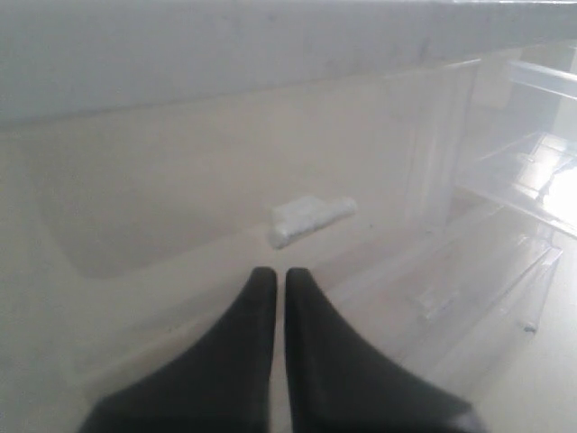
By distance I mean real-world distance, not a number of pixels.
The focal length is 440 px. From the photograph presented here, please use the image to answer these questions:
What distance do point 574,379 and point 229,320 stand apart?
0.30m

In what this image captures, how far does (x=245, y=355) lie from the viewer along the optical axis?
0.07 metres

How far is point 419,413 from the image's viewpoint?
0.05 m

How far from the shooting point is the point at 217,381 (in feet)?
0.21

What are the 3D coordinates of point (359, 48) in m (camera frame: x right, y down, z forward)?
(0.019, -0.038, 0.116)

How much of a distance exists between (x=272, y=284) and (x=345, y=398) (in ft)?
0.16

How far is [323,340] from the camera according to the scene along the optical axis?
0.250 ft

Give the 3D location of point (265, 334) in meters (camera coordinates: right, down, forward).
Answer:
(-0.004, 0.026, 0.084)

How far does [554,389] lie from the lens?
11.13 inches

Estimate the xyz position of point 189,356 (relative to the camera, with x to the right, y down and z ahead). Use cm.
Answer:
(-1.6, 2.6, 7.2)

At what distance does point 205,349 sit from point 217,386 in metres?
0.01

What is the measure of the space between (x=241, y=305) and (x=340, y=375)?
0.03 m

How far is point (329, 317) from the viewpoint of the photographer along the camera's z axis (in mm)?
86

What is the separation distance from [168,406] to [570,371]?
32.6cm

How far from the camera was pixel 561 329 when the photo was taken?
1.089 feet

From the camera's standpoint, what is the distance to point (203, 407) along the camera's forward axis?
55mm

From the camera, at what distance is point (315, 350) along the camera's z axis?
7.3cm

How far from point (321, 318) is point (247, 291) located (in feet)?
0.07
